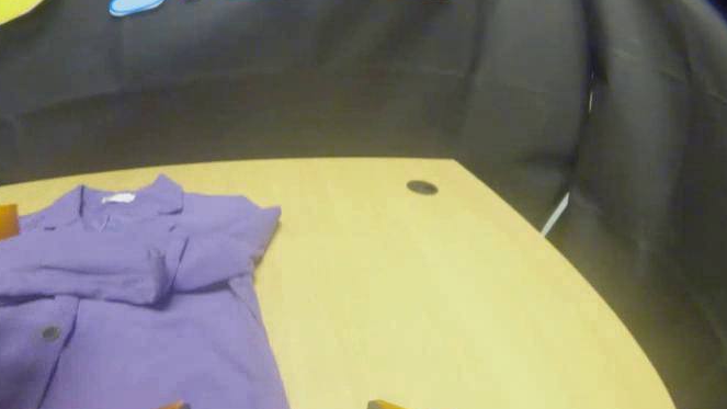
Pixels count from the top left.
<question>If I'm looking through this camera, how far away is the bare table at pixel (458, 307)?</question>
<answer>32.3 cm</answer>
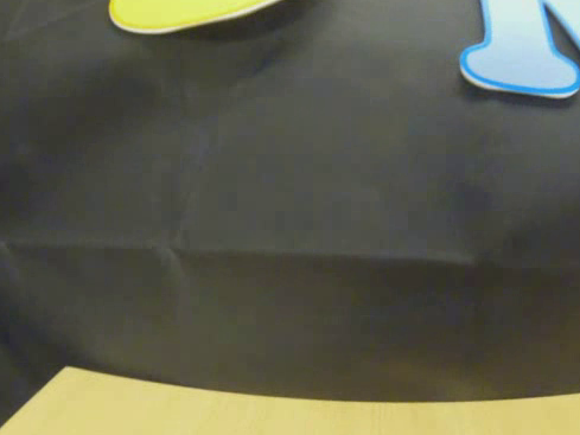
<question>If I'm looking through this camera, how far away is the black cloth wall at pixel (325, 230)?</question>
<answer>38.2 cm</answer>
